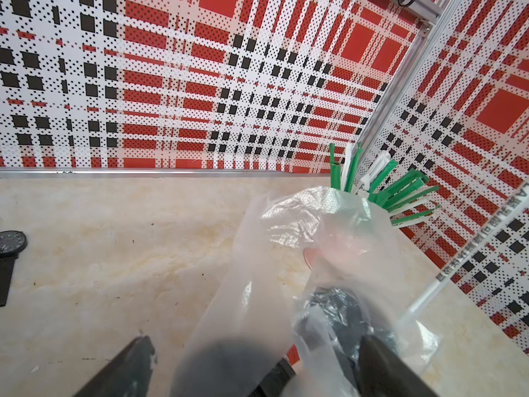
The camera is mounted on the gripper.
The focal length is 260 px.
**The black wristwatch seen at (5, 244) within 20 centimetres of the fingers' ends?**
No

